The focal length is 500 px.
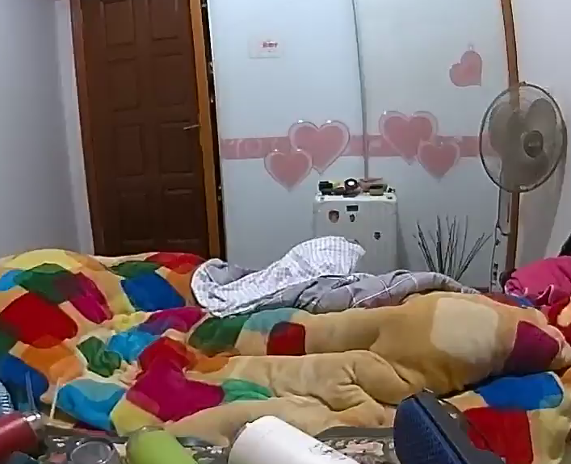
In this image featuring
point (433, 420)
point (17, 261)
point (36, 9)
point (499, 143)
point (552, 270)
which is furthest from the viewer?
point (36, 9)

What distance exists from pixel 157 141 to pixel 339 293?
2.174m

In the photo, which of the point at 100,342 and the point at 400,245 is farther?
the point at 400,245

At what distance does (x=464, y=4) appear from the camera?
6.973 feet

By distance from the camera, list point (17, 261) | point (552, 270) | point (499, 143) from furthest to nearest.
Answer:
point (499, 143)
point (552, 270)
point (17, 261)

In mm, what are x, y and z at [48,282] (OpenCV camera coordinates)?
(-543, 116, 1054)

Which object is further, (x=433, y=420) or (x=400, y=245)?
(x=400, y=245)

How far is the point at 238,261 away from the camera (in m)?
2.446

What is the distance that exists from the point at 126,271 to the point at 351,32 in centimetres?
155.9

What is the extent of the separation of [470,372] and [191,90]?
8.072 feet

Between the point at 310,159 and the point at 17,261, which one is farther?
the point at 310,159

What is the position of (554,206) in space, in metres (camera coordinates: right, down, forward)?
(1.181, -0.123, 1.946)

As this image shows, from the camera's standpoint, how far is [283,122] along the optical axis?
2301 millimetres

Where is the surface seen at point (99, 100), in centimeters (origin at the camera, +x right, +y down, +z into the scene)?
(-112.0, -83.2, 286.8)

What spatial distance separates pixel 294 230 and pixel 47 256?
1.366 metres

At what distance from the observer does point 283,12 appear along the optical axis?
2.182m

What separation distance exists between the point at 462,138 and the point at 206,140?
121.9 cm

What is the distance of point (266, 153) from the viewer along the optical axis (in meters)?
2.336

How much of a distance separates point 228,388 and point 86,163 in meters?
2.492

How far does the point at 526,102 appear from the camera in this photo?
1.730 metres

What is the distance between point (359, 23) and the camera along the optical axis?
2175 mm

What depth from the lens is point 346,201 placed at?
2.024m

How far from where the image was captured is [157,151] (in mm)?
2923
